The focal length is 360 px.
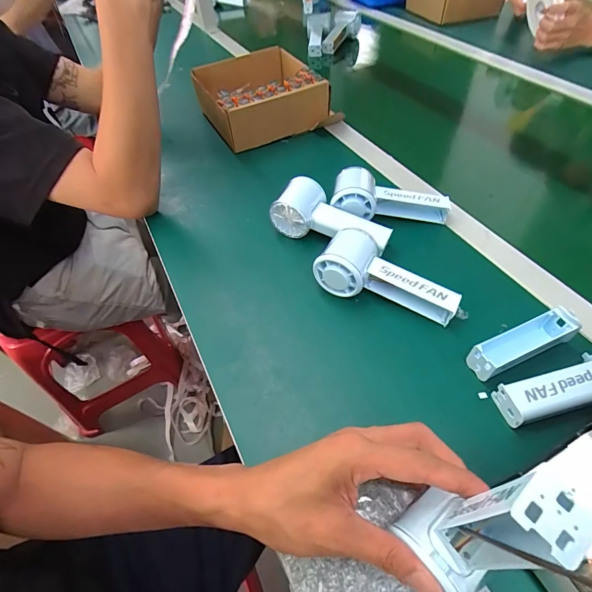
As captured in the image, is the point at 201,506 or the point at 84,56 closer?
the point at 201,506

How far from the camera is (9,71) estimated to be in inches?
23.88

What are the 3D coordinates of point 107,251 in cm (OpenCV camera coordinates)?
(-37.6, -8.9, 71.4)

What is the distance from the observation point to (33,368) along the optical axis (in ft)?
2.695

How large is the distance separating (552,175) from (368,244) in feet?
4.810

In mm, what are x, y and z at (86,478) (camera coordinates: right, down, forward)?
(-173, 151, 295)

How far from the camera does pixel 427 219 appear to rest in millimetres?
474

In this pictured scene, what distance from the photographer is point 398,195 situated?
0.464m

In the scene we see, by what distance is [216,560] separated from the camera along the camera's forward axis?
0.452 m

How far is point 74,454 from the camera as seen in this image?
0.320 metres

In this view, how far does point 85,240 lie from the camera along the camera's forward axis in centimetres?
68.9

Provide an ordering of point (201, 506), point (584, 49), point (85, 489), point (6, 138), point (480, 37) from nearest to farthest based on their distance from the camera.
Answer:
point (201, 506) < point (85, 489) < point (6, 138) < point (584, 49) < point (480, 37)

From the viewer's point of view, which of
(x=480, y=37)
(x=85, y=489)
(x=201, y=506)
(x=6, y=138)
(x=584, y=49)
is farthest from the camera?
(x=480, y=37)

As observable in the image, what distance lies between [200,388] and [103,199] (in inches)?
30.31

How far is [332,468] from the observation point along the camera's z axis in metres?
0.225

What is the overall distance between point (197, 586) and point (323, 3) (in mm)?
1557

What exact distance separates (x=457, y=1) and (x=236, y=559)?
4.272ft

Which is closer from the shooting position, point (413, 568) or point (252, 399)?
point (413, 568)

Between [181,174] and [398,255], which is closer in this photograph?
[398,255]

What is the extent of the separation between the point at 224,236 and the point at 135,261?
1.026ft

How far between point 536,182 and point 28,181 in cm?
175.6

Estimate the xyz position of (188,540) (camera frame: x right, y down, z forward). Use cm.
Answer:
(-13.2, 30.2, 44.3)

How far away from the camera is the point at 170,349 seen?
1078 millimetres
